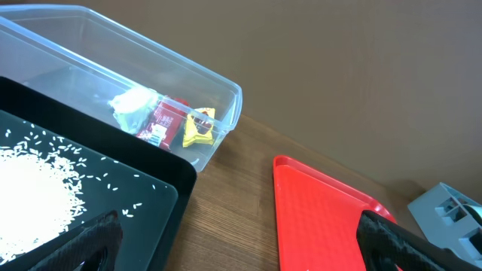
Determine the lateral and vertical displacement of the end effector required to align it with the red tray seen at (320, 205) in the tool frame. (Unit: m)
0.146 m to the right / 0.243 m down

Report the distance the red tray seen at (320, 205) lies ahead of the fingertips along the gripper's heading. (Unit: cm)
27.9 cm

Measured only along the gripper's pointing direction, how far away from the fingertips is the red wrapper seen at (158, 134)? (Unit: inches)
8.9 in

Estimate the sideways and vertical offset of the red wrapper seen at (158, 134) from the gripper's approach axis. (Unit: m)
0.112 m to the left / 0.070 m down

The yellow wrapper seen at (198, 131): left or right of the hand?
left

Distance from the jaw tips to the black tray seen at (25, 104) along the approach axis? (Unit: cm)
19.8 cm

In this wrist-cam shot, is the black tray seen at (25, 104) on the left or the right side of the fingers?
left

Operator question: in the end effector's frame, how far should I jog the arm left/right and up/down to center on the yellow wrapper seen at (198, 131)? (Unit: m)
0.056 m to the left / 0.062 m down

